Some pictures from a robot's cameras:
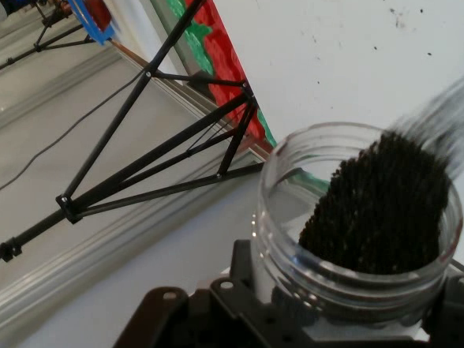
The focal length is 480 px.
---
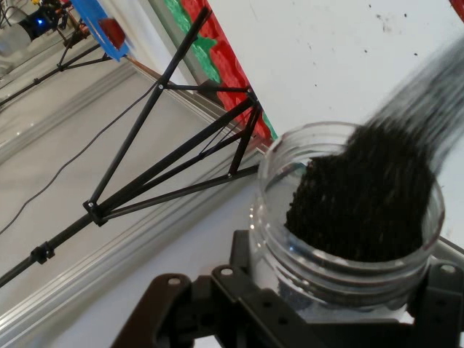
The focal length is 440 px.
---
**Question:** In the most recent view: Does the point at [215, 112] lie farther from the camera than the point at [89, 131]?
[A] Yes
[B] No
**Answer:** B

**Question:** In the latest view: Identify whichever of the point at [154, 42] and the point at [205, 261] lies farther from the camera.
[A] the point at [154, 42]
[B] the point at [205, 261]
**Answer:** A

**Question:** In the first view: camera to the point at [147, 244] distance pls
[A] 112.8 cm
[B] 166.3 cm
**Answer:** A

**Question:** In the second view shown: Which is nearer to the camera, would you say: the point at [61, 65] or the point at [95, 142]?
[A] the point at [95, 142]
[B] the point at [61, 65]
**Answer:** A

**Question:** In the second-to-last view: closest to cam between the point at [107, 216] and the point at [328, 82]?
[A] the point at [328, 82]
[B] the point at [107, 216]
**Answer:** A

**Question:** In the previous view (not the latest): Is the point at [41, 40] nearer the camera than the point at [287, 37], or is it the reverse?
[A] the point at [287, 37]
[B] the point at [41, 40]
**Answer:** A

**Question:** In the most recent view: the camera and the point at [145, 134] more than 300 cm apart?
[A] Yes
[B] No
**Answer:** B

